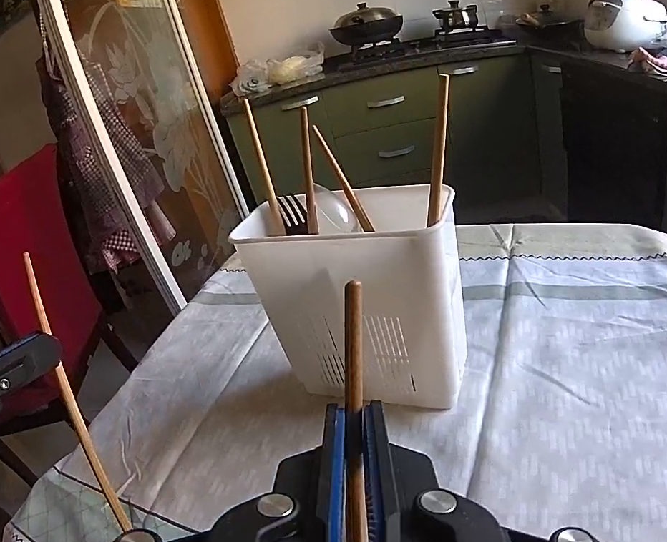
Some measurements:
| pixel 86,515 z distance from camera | 29.8 centimeters. |
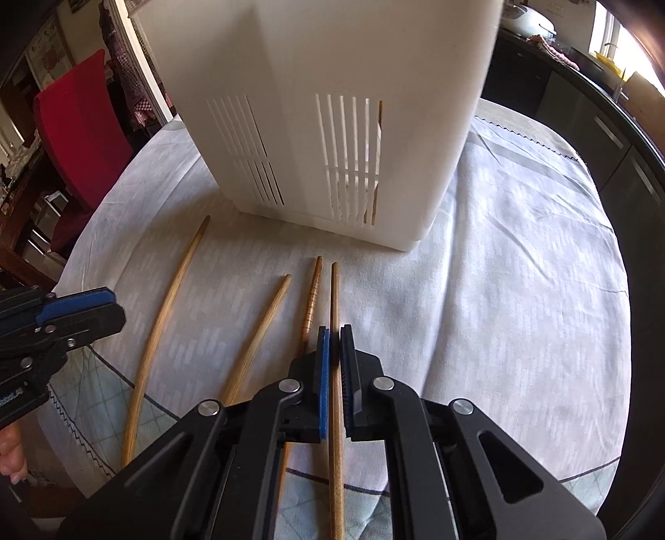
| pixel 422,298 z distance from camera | 13.6 centimeters. |
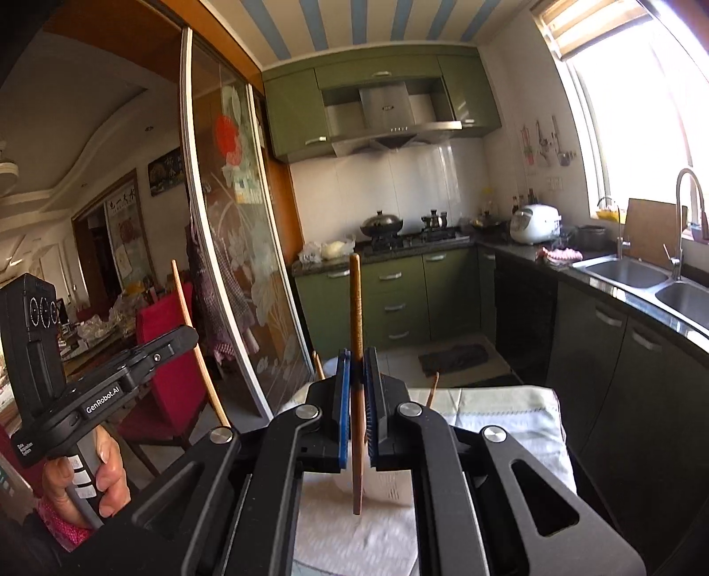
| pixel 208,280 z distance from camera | 114.1 centimeters. |
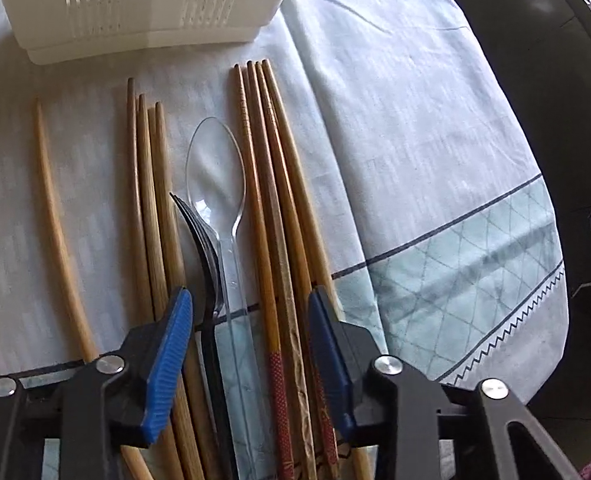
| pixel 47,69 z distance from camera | 13.6 centimeters. |
